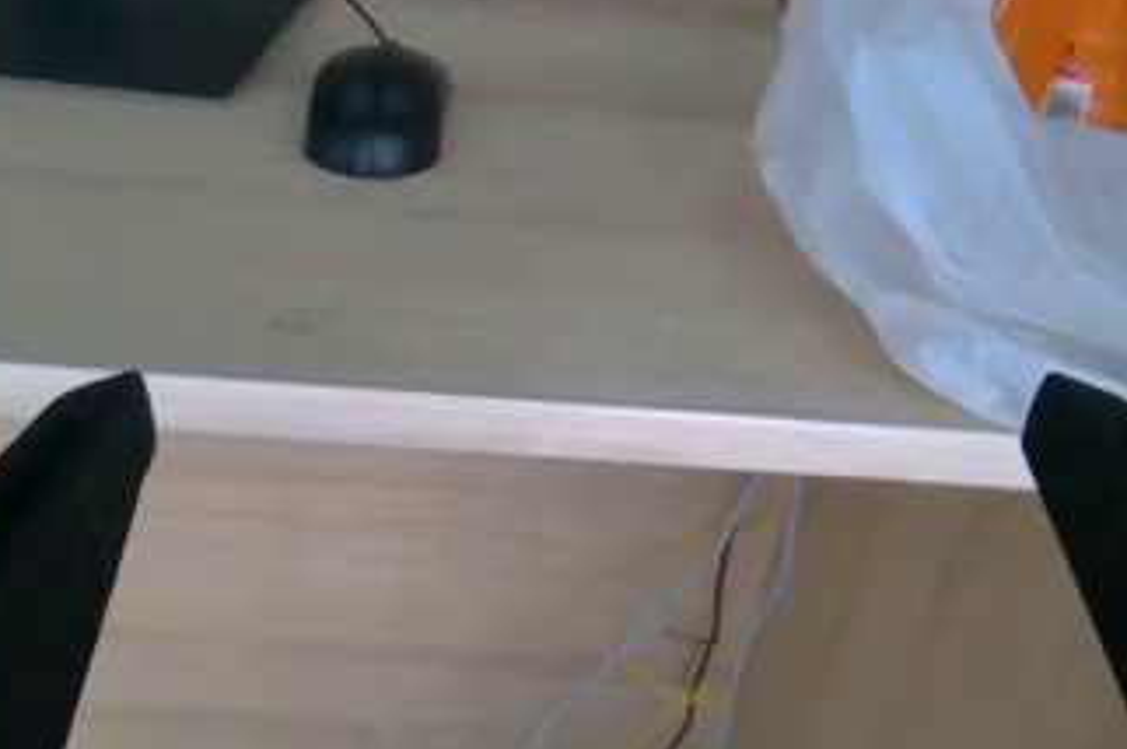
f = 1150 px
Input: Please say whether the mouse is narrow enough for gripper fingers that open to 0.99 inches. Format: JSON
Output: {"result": false}
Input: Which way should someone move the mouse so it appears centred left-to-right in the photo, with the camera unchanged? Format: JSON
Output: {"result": "right"}
